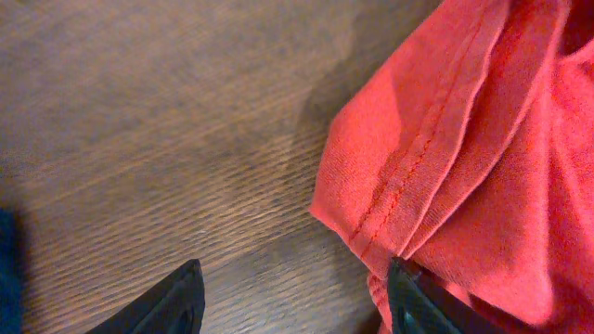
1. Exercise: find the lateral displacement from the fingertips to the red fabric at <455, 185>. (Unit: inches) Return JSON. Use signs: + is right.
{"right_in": 2.1}
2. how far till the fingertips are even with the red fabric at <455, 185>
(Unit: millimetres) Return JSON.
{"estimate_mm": 16}
